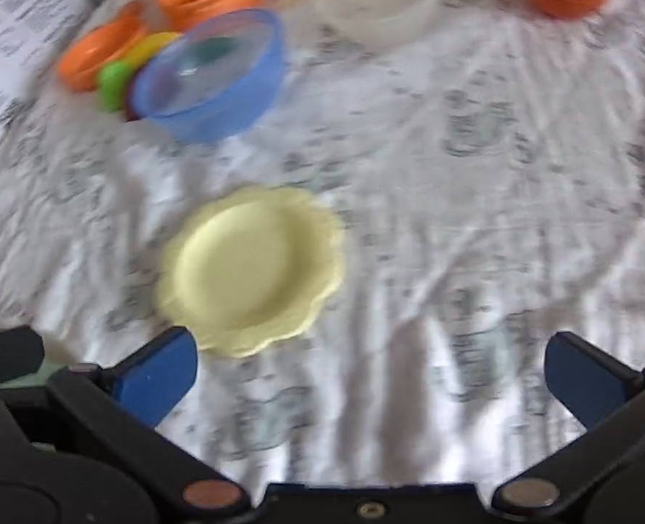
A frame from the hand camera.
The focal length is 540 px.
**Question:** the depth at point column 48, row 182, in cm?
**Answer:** 38.5 centimetres

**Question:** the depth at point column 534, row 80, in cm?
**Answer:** 29.0 centimetres

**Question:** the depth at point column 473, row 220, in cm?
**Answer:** 25.4 centimetres

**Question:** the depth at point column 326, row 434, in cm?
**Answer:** 21.7 centimetres

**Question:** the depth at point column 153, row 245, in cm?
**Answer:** 30.6 centimetres

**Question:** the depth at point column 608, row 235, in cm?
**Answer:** 22.6 centimetres

